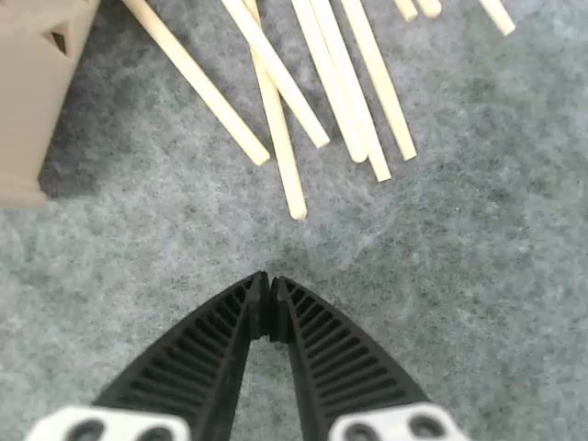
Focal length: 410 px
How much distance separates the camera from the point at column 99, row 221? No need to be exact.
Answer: roughly 134mm
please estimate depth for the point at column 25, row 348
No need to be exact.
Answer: roughly 130mm
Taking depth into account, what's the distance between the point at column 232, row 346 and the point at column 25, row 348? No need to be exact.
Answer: roughly 79mm
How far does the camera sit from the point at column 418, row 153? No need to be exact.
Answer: roughly 140mm
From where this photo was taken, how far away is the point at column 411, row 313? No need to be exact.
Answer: roughly 136mm
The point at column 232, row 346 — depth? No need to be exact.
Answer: roughly 97mm
